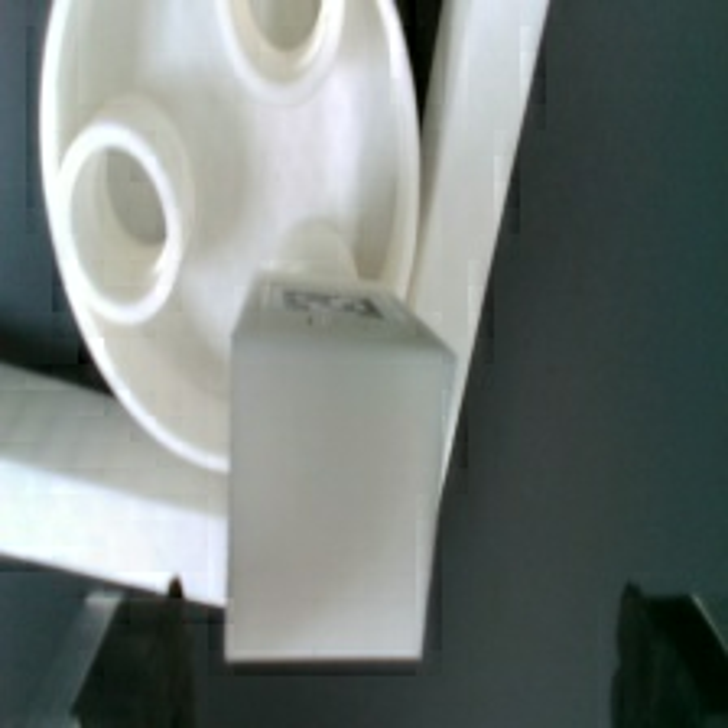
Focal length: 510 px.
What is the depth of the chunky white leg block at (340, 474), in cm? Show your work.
Real size ≈ 3.5 cm
Opposite edges: (233, 467), (440, 481)
Size in the image = √((440 − 233)² + (481 − 467)²) = 207 px
Distance = focal length × real size / size in the image = 510 × 3.5 / 207 = 8.6 cm
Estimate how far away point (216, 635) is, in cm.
21.9
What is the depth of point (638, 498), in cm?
22.5
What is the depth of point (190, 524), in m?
0.17
